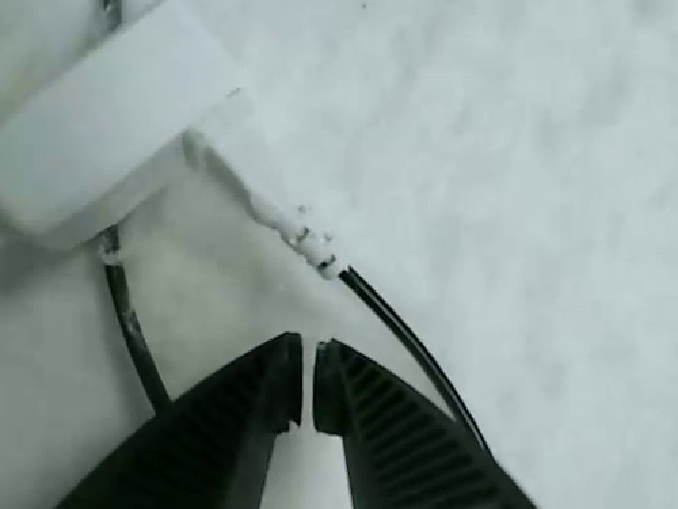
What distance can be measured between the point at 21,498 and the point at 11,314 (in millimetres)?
39

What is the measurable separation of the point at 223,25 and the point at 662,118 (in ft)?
0.34

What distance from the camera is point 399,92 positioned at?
0.14m

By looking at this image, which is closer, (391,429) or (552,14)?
(391,429)

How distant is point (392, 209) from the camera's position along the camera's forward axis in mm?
139

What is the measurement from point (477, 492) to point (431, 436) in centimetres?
1.3

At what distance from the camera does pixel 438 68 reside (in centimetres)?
14.3

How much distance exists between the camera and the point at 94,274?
13.3cm

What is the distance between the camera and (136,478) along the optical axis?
8.9 centimetres

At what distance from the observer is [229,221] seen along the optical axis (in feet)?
0.45

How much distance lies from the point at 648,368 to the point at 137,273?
0.12 metres

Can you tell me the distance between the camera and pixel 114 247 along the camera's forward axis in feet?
0.44

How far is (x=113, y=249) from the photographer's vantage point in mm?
133

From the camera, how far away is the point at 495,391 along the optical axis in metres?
0.14

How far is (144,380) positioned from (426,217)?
0.234 feet

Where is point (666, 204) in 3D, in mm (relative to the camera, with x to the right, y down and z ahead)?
(75, -11, 143)

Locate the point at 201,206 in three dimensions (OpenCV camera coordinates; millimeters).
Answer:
(-30, -11, 136)

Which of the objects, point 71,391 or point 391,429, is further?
point 71,391

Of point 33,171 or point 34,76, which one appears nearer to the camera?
point 33,171

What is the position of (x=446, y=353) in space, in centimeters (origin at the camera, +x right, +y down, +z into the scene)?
(2.4, 2.2, 13.7)

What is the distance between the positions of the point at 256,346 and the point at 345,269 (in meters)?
0.03
